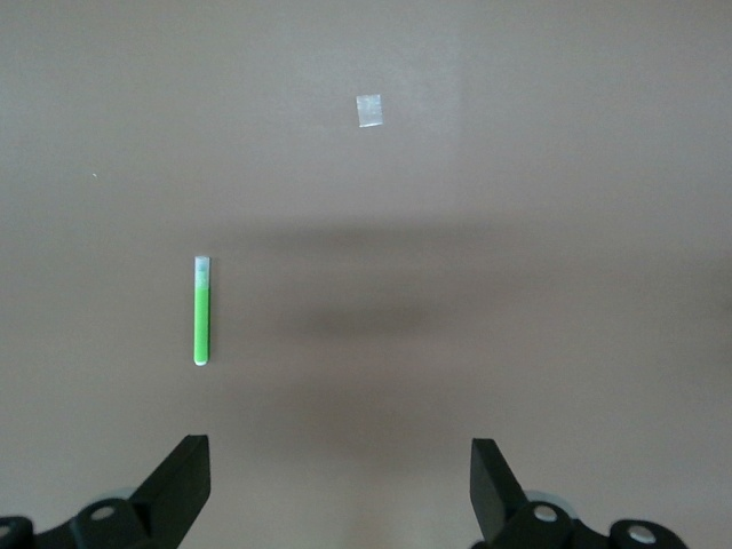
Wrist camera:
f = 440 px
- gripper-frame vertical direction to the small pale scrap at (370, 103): up
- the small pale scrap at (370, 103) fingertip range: 37.3 centimetres
